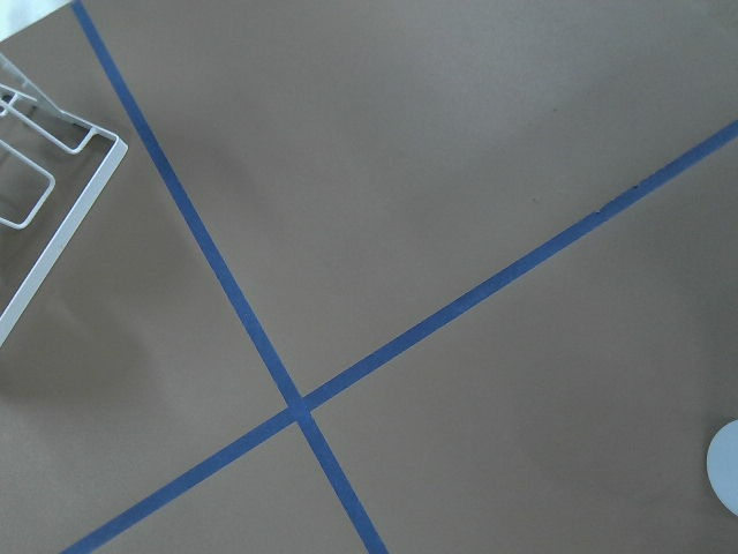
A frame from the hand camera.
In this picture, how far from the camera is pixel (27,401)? 357 millimetres.
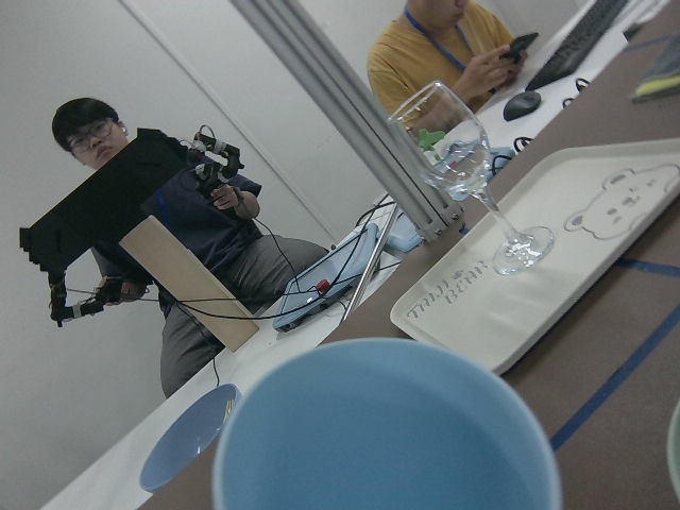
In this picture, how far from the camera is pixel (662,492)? 267 millimetres.
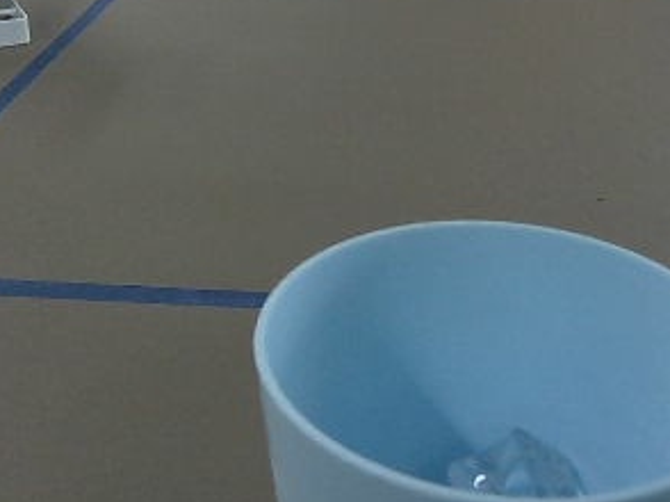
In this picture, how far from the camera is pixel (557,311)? 201 millimetres.
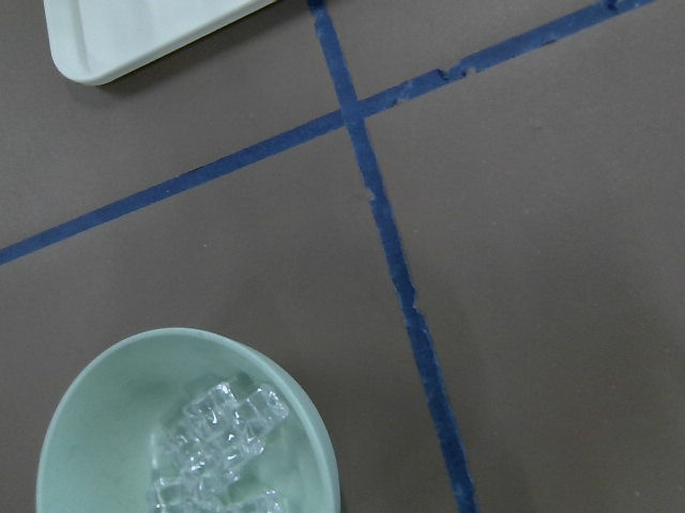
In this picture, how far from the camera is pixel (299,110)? 265 millimetres.
